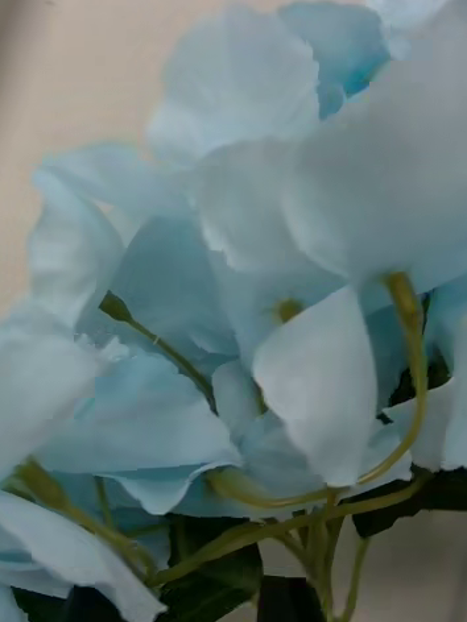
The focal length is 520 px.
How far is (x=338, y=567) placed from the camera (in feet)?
0.473

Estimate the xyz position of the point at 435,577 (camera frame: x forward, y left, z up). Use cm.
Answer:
(14.6, -5.7, -7.6)

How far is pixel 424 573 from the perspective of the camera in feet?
0.478

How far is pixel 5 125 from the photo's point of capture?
0.546 ft

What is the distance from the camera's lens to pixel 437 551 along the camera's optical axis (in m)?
0.147

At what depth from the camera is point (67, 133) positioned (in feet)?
0.549

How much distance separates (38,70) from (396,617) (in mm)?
202

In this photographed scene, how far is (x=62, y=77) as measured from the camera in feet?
0.564

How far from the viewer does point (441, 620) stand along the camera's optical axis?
143 mm

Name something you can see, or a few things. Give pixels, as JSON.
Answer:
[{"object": "pale petals", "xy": [280, 241]}]

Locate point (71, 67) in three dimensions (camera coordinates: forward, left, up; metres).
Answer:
(0.173, 0.054, 0.082)

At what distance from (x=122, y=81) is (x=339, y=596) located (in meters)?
0.173

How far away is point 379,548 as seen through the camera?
0.146 m

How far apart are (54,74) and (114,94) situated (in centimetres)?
2.1
